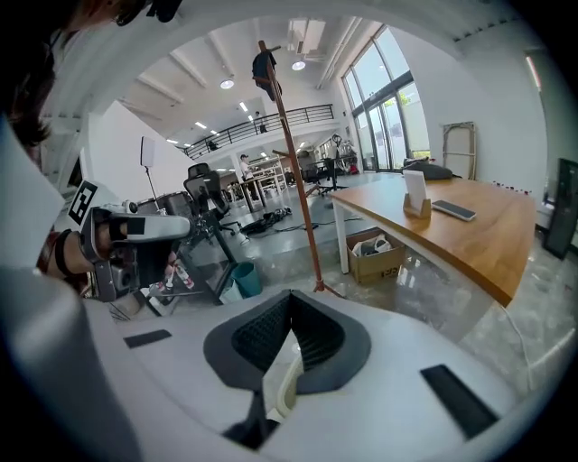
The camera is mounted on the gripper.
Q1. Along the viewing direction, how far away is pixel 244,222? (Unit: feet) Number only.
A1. 8.4

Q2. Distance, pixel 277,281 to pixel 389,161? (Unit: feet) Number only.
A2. 17.1

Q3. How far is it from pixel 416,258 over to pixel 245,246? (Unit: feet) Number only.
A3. 6.1

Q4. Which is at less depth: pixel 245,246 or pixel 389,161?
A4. pixel 245,246

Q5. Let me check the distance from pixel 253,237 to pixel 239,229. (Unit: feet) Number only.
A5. 1.8

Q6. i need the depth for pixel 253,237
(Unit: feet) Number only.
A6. 5.8

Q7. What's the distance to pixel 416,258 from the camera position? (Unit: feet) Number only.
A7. 3.5

